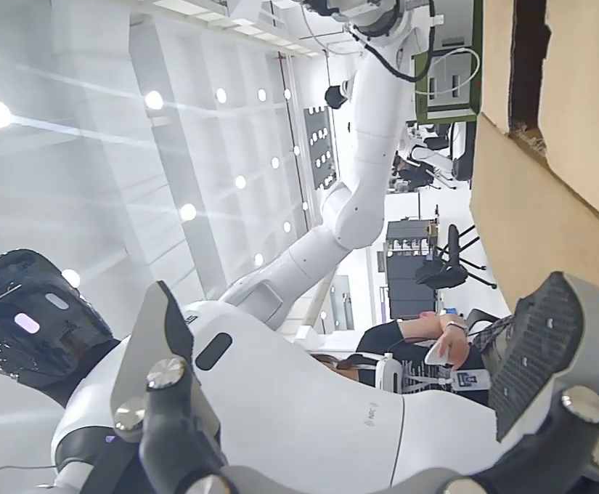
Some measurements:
[INFO] which nearer point (x=532, y=200) vs point (x=64, y=185): point (x=532, y=200)
[INFO] range point (x=234, y=232) to point (x=33, y=204): 279cm
[INFO] depth reading for point (x=434, y=407): 43cm
[INFO] distance from camera to point (x=197, y=76): 555cm
[INFO] range to point (x=33, y=204): 400cm
[INFO] point (x=234, y=232) range from camera: 622cm
[INFO] measured depth of point (x=360, y=136): 57cm
